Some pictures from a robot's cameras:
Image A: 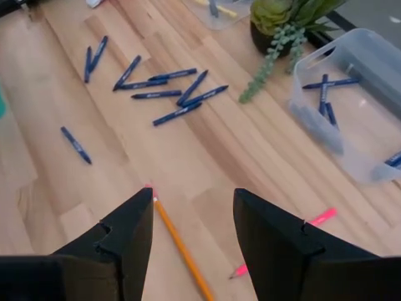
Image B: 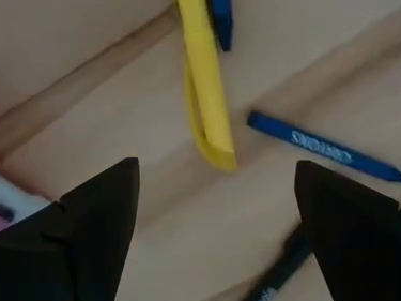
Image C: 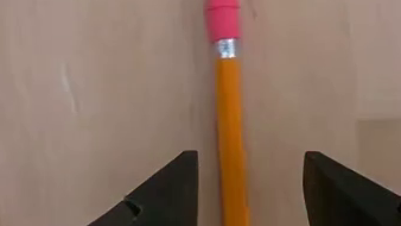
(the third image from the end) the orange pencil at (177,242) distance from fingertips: 281 millimeters
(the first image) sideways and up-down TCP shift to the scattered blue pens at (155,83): 38 millimeters left / 1 millimeter up
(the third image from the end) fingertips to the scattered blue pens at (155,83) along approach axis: 398 millimeters
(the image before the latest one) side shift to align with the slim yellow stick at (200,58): 7 millimeters left
